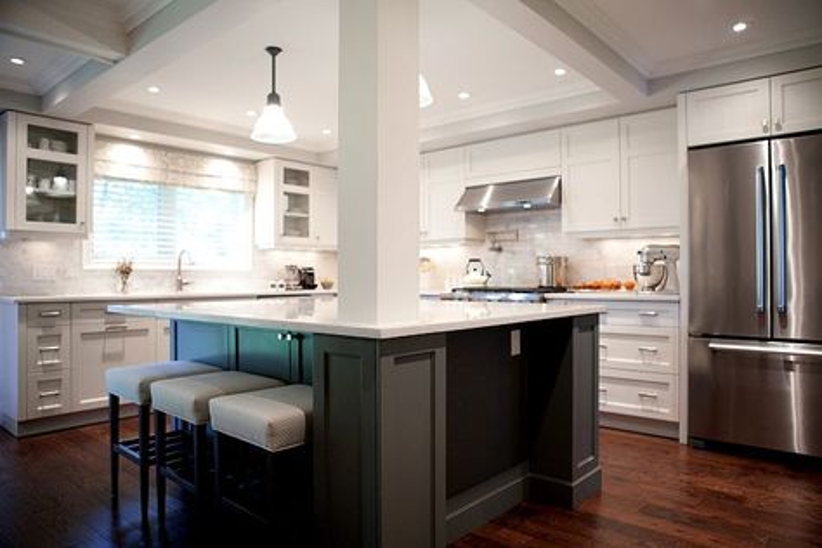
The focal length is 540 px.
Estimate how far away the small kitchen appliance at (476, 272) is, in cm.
548.2
